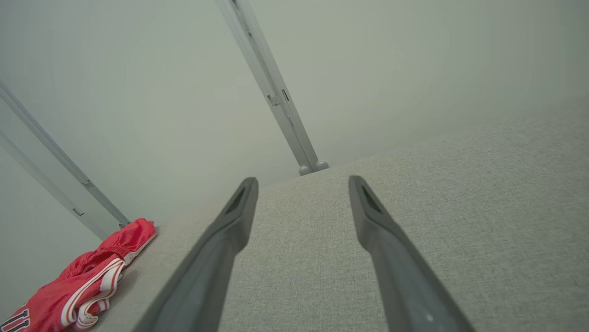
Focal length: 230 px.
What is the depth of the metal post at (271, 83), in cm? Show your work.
Actual size ~ 7.3 cm
Endpoints: (261, 89), (282, 78)
Size in the image = sqrt((282 - 261)**2 + (89 - 78)**2) = 24 px
Depth = focal length * actual size / size in the image = 230 * 7.3 / 24 = 70.0 cm
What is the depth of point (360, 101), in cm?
65.3
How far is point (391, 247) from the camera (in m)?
0.072
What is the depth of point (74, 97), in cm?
82.2
